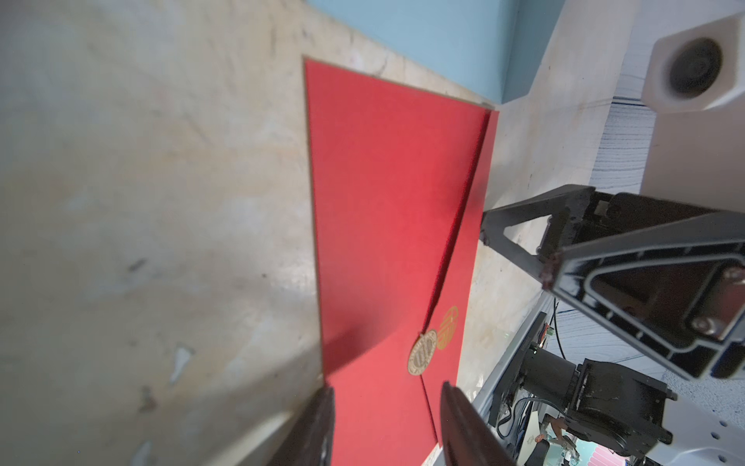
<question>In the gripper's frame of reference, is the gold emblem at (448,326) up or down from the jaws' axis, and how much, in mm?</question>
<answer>20 down</answer>
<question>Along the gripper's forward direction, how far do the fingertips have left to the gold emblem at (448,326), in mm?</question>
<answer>56</answer>
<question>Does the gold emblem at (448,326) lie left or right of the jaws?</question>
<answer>right</answer>
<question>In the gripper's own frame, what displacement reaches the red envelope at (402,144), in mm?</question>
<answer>7 to the right, 78 up, 27 forward</answer>
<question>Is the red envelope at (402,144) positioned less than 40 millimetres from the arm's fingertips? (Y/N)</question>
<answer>N</answer>
